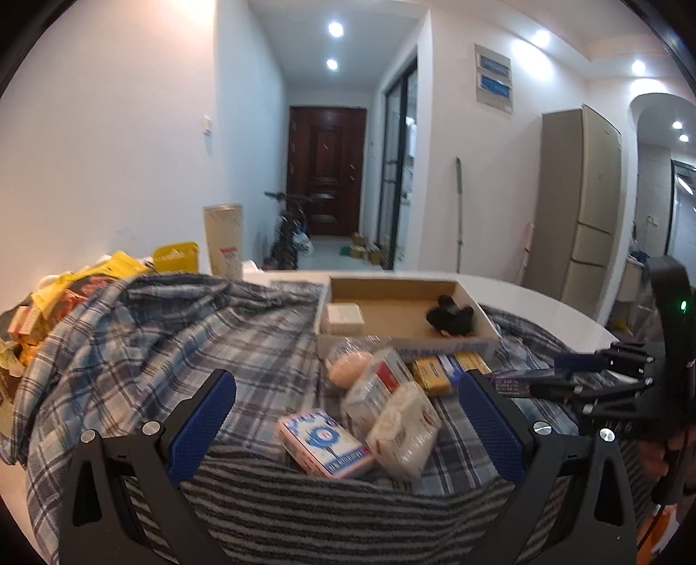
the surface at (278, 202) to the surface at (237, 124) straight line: 1.94 metres
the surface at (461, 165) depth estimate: 1.46 metres
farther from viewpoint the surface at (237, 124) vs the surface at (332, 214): the surface at (332, 214)
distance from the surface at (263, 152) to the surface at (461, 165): 1.90 metres
